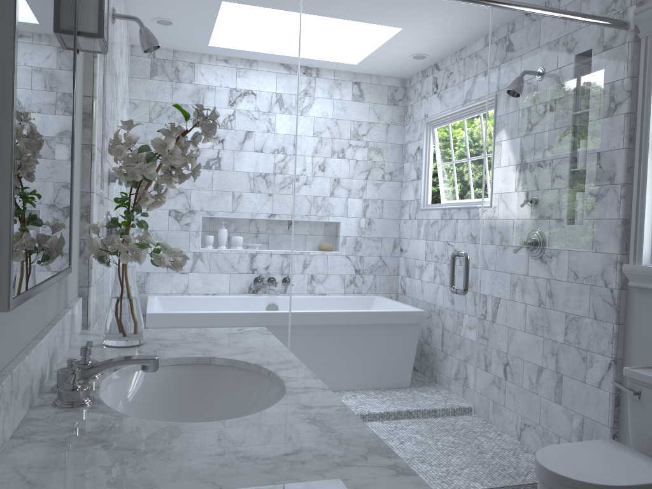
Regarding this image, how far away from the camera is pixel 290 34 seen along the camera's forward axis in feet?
23.1

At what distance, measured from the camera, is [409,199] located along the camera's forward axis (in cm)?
662

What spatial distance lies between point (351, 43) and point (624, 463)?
20.2 ft

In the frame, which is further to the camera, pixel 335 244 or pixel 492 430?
pixel 335 244

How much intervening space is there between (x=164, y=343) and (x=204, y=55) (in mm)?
5965

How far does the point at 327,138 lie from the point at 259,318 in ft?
8.58

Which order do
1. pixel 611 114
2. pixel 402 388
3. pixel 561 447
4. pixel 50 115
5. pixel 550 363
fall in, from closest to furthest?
pixel 50 115 < pixel 561 447 < pixel 550 363 < pixel 402 388 < pixel 611 114

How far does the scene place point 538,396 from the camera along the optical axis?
4.92 m

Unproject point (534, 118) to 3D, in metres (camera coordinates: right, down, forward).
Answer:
(2.21, -1.34, 5.98)

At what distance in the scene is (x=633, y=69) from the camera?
8.44ft

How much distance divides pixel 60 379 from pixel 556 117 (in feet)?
19.0

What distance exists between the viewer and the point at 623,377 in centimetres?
262

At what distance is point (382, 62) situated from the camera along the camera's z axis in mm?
7004

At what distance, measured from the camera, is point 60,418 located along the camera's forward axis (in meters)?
1.04

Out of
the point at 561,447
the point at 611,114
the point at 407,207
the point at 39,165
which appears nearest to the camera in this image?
the point at 39,165

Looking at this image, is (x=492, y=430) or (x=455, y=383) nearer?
(x=492, y=430)

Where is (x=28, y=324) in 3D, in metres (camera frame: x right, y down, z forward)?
(-0.61, 0.16, 1.16)

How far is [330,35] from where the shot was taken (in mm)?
7109

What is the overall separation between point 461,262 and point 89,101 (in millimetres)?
4421

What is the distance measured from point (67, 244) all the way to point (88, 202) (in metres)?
0.49

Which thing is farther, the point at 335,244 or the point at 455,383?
the point at 335,244

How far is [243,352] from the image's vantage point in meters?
1.64

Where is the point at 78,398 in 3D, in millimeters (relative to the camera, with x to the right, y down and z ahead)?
(-489, 305, 1116)
